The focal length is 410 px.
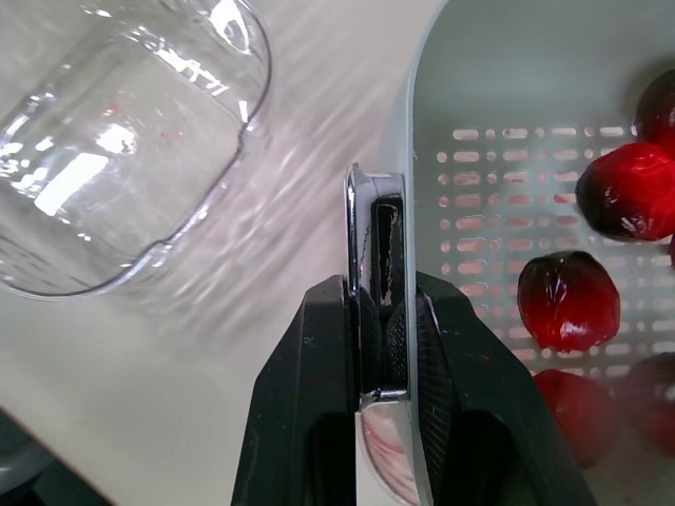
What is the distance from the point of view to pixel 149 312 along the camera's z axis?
228mm

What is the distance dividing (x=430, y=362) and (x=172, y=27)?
25.5 cm

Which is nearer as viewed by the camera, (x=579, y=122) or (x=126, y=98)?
(x=579, y=122)

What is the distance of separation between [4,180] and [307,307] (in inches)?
9.44

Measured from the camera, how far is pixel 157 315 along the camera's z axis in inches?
9.00

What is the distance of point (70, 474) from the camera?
0.711 feet

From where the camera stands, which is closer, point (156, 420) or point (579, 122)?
point (579, 122)

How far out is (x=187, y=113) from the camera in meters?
0.241

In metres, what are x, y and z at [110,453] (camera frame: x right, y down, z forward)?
(-0.124, 0.108, 0.218)

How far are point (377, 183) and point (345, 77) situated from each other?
194 millimetres

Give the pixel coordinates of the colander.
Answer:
(506,74)

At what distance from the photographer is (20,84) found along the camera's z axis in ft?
0.766

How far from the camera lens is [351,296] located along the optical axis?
80 millimetres

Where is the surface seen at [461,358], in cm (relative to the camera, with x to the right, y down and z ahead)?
(1.8, 1.6, 6.3)

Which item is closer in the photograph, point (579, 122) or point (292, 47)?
point (579, 122)

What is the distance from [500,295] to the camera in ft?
0.461

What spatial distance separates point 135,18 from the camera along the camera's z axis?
0.791ft

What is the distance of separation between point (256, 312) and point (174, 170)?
0.312 ft
